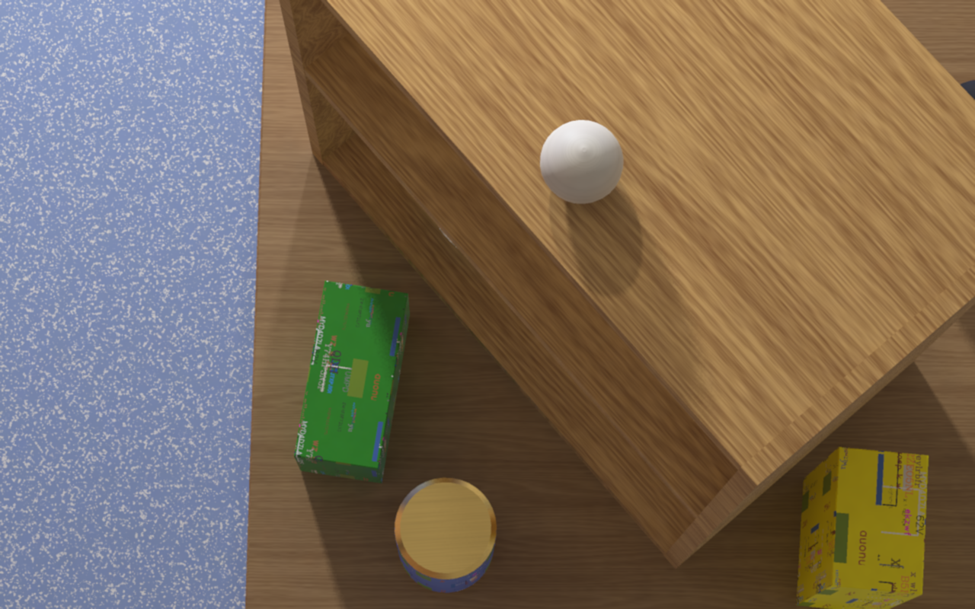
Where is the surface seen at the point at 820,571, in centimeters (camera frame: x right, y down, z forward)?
(24.1, 19.3, 154.5)

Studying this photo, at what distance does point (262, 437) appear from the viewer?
1.670 m

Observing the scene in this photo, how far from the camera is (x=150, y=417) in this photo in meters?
2.307

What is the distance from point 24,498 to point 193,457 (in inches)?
7.27

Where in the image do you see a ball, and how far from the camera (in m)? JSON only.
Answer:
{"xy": [581, 161], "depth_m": 1.203}

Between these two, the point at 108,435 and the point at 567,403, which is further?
the point at 108,435

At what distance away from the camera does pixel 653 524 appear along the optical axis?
1.645 metres

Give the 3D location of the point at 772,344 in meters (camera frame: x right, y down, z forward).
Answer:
(0.164, 0.023, 1.229)

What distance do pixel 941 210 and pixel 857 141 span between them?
63 millimetres

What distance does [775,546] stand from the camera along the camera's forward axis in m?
1.657

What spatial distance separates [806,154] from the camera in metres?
1.255

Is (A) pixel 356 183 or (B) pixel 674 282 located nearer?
(B) pixel 674 282

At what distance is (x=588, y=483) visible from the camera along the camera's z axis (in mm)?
1666

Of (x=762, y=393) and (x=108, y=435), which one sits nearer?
(x=762, y=393)

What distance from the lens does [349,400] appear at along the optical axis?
160.2 centimetres

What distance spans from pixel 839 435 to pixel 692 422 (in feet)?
0.902

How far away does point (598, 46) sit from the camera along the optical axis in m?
1.268

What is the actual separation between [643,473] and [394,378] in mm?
208
